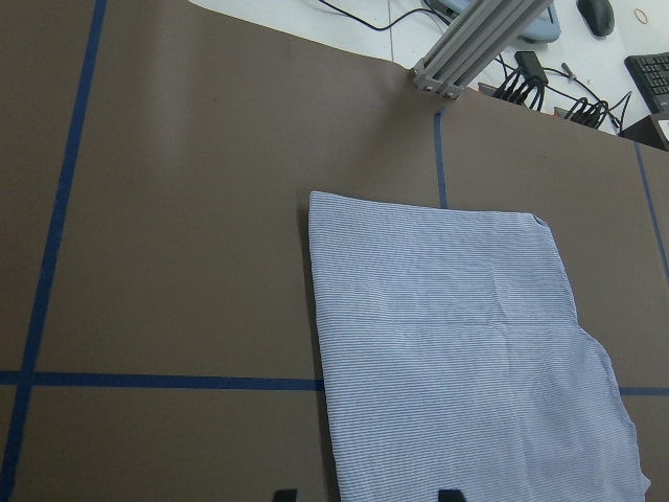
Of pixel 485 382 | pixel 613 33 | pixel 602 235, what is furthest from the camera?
pixel 613 33

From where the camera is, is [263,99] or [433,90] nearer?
[263,99]

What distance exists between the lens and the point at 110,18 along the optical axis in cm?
48.7

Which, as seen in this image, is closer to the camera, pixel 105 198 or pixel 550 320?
pixel 105 198

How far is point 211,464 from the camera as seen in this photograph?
1.290ft

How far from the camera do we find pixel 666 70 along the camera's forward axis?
1107 mm

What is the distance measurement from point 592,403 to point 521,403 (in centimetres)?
10.3

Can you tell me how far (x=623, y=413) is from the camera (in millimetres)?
583

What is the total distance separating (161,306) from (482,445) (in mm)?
343

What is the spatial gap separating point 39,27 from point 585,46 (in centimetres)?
102.4

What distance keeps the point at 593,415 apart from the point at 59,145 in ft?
2.05

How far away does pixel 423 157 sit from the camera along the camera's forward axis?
1.962ft

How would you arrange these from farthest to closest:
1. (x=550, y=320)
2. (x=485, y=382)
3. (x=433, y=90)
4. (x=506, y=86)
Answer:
1. (x=506, y=86)
2. (x=433, y=90)
3. (x=550, y=320)
4. (x=485, y=382)

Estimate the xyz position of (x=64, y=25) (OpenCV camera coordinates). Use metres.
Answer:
(-0.261, -0.220, 0.466)

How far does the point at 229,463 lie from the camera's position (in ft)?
1.31

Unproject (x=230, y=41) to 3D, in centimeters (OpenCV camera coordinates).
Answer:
(-11.6, -23.5, 53.8)

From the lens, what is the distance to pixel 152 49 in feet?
1.62

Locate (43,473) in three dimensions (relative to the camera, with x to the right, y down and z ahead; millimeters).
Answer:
(-210, 158, 348)

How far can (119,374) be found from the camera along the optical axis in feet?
1.27

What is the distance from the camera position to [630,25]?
1.15m

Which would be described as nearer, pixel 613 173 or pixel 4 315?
pixel 4 315

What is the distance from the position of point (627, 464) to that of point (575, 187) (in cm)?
36.7

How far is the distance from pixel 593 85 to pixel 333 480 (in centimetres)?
94.9
